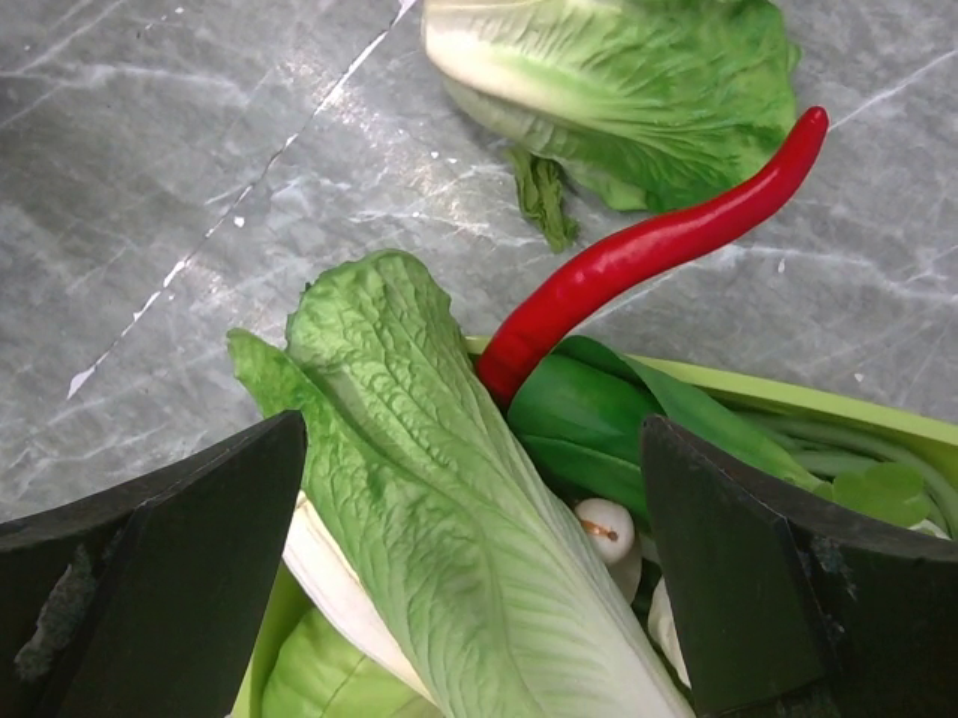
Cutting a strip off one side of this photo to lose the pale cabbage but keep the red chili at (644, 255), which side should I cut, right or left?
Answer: Left
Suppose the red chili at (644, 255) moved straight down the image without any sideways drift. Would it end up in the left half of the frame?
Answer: No
